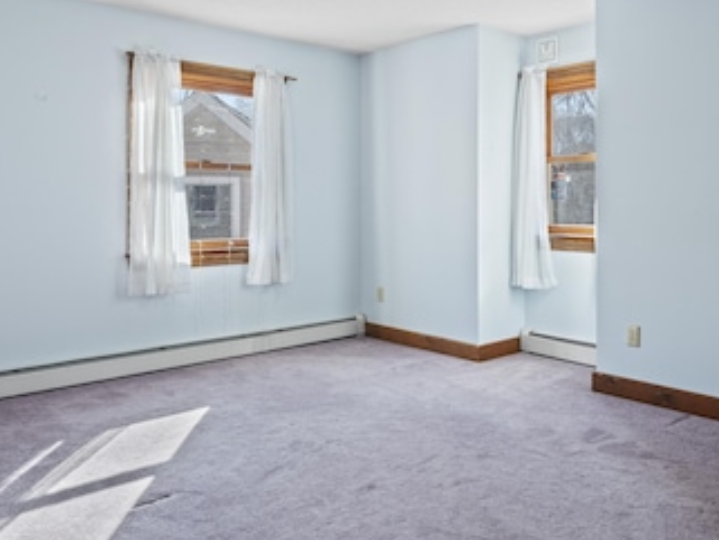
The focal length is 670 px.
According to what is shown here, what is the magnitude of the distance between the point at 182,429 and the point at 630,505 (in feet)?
7.50

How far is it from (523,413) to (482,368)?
1.01m

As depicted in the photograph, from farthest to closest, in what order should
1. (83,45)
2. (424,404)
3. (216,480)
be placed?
(83,45), (424,404), (216,480)

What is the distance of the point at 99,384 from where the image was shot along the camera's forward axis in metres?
4.75

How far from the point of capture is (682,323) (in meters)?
3.46

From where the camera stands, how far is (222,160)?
5.37m

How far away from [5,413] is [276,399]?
4.66 ft

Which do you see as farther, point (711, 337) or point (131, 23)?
point (131, 23)

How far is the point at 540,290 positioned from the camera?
16.4 ft

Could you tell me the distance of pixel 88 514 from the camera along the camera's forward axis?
2822 mm

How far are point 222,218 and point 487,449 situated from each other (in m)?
3.04

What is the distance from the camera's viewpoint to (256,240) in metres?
5.42

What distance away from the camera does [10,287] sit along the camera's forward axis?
4.56m

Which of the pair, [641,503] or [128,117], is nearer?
[641,503]

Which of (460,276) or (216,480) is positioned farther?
(460,276)

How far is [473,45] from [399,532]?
3476 mm

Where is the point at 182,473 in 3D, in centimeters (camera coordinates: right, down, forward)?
(-71, 86, 315)

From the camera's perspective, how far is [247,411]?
13.1 ft

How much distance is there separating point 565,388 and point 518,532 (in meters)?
1.83

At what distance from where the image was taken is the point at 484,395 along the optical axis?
4021 millimetres

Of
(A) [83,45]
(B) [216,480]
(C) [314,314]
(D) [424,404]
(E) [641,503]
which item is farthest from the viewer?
(C) [314,314]

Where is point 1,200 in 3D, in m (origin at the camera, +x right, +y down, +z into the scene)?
(-2.07, -0.44, 4.50)

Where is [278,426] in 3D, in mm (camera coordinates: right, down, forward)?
(-377, 798, 3686)
